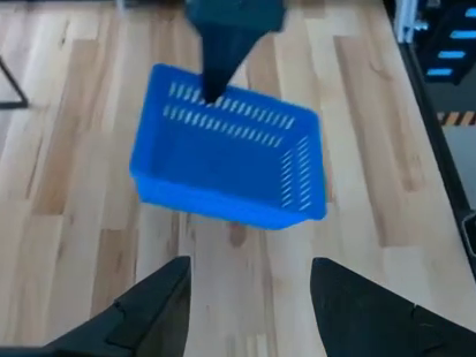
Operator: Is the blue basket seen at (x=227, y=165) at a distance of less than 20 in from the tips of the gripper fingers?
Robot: yes
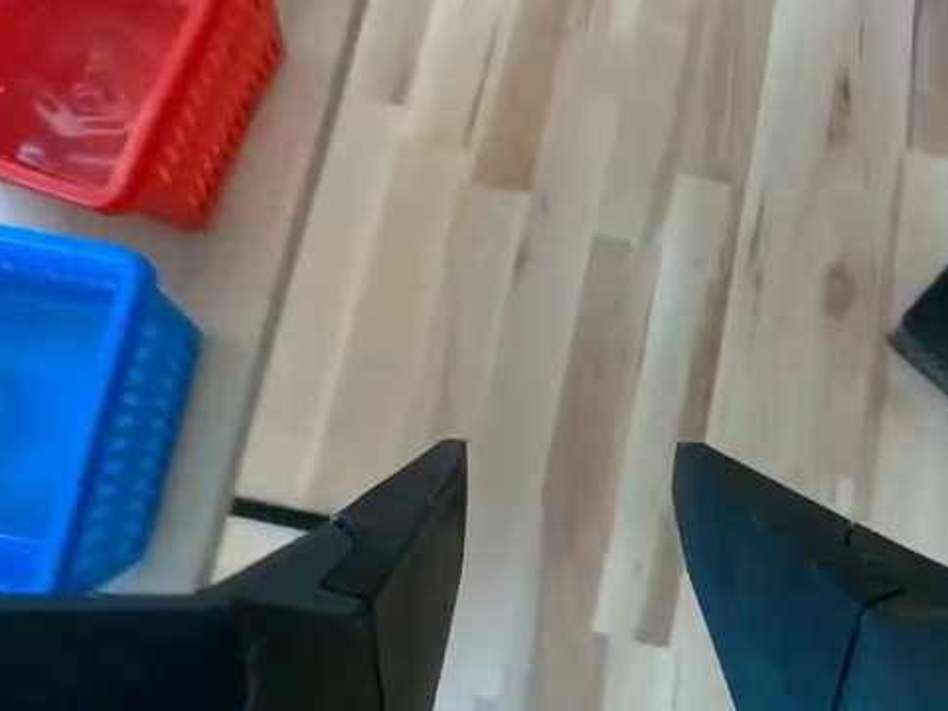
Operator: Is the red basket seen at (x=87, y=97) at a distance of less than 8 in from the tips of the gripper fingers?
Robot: no
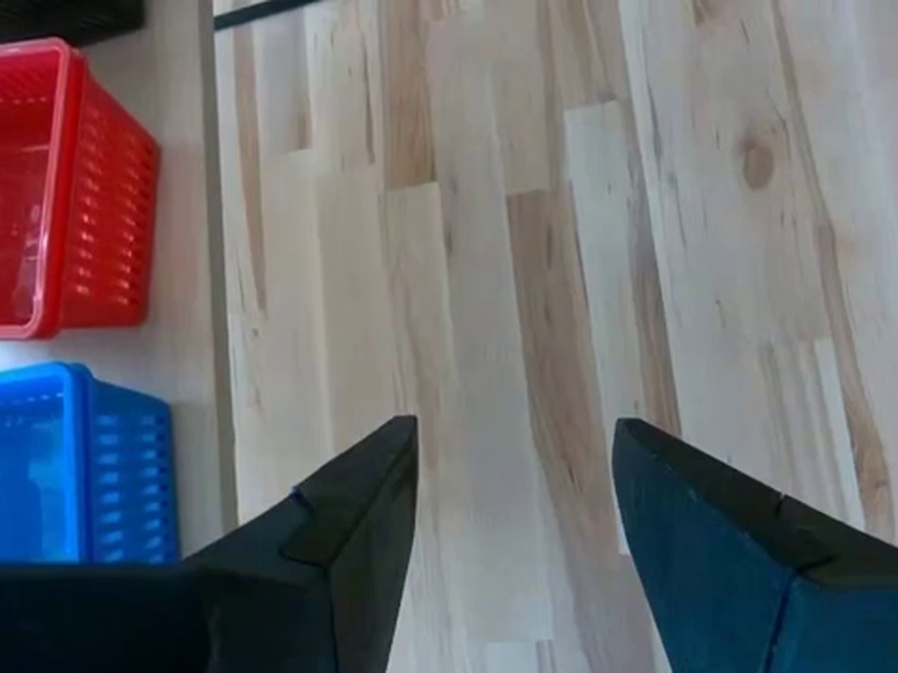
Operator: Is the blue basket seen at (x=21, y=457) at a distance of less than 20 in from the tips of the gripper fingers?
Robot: yes
